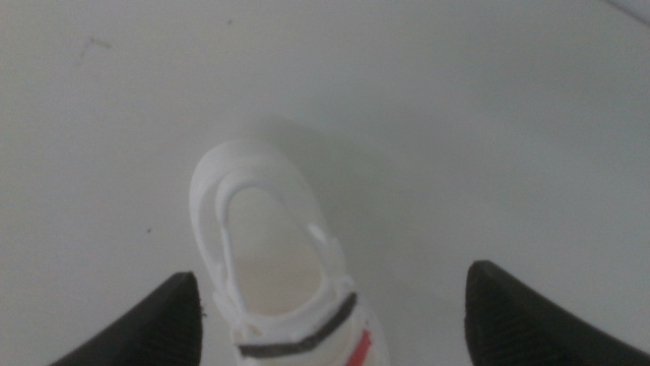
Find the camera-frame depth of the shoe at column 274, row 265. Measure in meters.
~0.192 meters

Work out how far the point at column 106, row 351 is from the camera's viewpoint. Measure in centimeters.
~7.9 centimeters

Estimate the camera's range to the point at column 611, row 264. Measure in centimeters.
~22.6 centimeters

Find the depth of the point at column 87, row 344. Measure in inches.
~3.2 inches

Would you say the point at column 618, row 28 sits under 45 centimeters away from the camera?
yes

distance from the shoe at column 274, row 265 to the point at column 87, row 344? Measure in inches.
~4.4 inches

